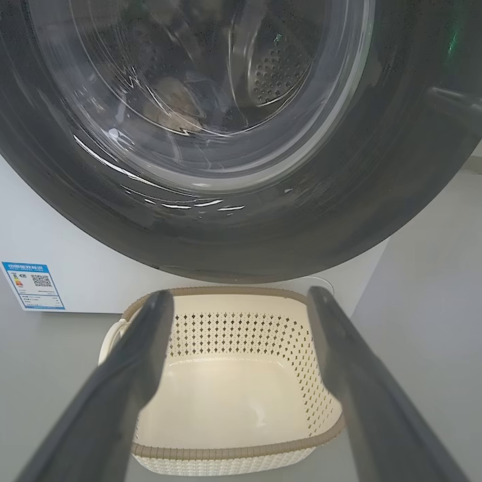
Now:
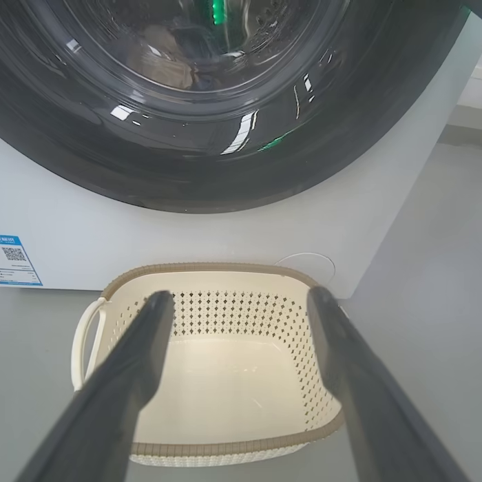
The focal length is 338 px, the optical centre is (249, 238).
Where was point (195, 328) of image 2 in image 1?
[204, 348]
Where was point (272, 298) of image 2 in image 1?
[276, 319]
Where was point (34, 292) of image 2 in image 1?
[58, 316]
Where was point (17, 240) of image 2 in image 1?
[45, 268]
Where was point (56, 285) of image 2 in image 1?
[79, 309]
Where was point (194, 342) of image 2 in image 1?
[204, 361]
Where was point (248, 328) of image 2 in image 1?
[254, 347]
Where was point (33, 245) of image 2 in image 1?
[59, 273]
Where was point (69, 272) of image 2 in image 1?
[90, 296]
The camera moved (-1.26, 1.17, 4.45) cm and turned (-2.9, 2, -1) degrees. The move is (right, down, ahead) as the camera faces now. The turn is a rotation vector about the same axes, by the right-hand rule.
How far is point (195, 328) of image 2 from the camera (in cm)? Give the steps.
In image 1: (204, 348)
Lens distortion: small
Corrected for the turn = (204, 348) rotated by (2.9, -2, 1) degrees = (191, 329)
Disparity in x = 191 − 195 = -4 px, too small to triangulate
Depth ≈ 49.3 cm
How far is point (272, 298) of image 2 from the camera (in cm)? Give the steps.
In image 1: (276, 319)
Lens distortion: small
Corrected for the turn = (276, 319) rotated by (2.9, -2, 1) degrees = (263, 301)
Disparity in x = 263 − 272 = -9 px, too small to triangulate
Depth ≈ 47.4 cm
